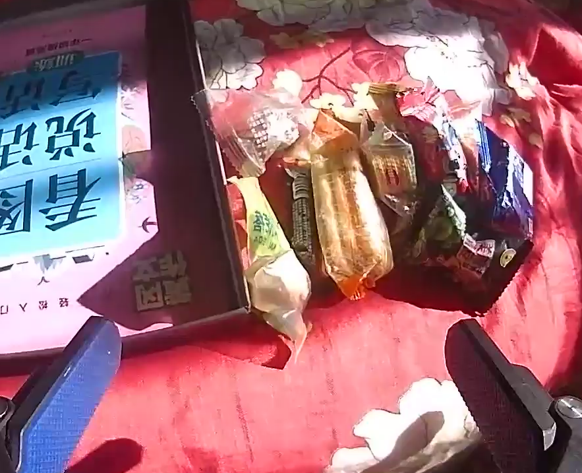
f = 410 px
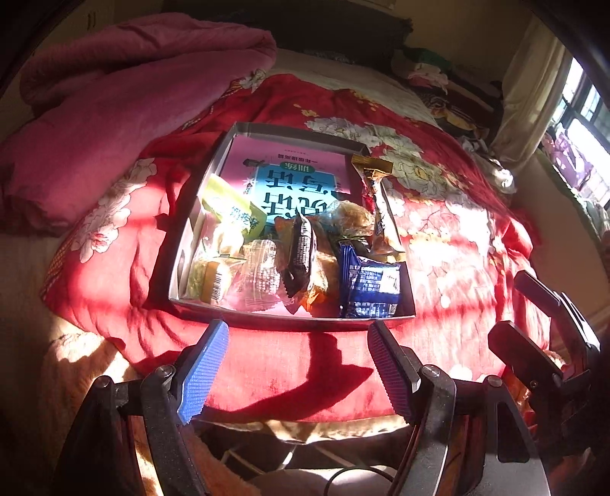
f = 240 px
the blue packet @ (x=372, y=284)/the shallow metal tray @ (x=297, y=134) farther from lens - the shallow metal tray
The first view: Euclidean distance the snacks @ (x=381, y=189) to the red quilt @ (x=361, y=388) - 11 centimeters
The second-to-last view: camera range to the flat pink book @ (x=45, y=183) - 22 centimeters
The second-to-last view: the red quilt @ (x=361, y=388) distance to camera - 20 centimeters
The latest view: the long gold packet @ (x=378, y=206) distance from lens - 19 centimeters
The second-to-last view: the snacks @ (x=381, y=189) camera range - 22 centimeters
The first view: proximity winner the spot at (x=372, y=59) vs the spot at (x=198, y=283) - the spot at (x=198, y=283)
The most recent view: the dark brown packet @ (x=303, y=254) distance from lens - 19 centimeters
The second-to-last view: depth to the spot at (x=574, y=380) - 23 centimeters
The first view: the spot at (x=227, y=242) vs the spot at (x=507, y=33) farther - the spot at (x=507, y=33)
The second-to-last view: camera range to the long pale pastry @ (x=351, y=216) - 20 centimeters
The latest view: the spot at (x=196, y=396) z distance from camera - 7 centimeters
